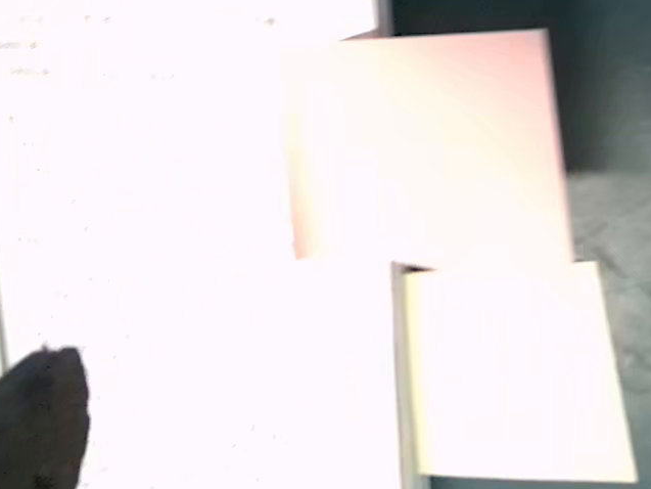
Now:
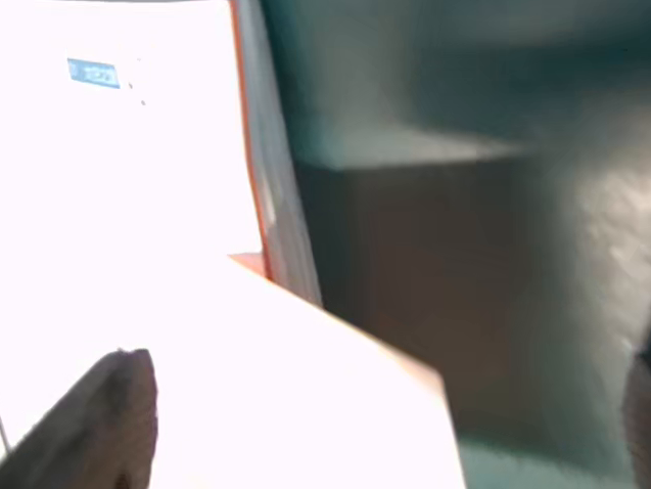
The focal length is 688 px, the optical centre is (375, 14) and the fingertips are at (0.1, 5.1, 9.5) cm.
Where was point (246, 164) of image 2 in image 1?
out of view
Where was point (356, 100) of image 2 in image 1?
out of view
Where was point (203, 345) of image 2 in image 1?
[311, 110]
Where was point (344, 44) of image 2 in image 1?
out of view
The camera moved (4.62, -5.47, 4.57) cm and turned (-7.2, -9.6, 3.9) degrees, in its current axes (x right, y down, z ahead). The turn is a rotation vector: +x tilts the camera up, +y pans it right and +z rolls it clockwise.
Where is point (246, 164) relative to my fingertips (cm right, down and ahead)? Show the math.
In image 1: out of view, so can't triangulate
Depth ≈ 12.4 cm
Right of the camera ≈ -2.3 cm
Down from the camera ≈ 2.5 cm
Offset = (right, down, depth) − fingertips = (-2.3, 2.5, 12.4) − (0.1, 5.1, 9.5) = (-2.4, -2.6, 2.9) cm
If I closed now, would that point be between the fingertips? no
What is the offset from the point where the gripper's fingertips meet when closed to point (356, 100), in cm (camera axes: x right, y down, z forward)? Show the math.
In image 1: out of view, so can't triangulate
Depth ≈ 11.3 cm
Right of the camera = (x − centre x) × depth ÷ focal length = (356 − 375) × 11.3 ÷ 688 = -0.3 cm
Down from the camera = (y − centre y) × depth ÷ focal length = (100 − 14) × 11.3 ÷ 688 = 1.4 cm
Offset = (right, down, depth) − fingertips = (-0.3, 1.4, 11.3) − (0.1, 5.1, 9.5) = (-0.4, -3.7, 1.8) cm
If I closed now, would that point be between the fingertips? no
